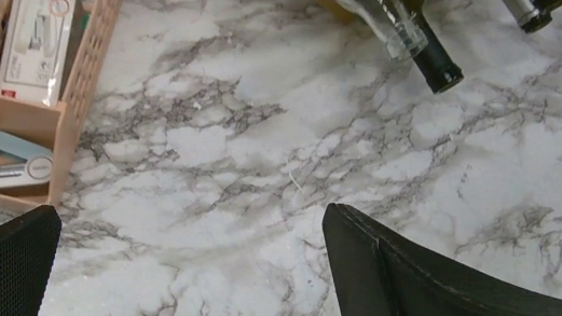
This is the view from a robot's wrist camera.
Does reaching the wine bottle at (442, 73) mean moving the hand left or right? right
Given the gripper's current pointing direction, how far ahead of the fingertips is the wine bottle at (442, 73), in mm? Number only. 244
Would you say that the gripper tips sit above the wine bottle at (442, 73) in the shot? no
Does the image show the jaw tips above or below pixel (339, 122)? below
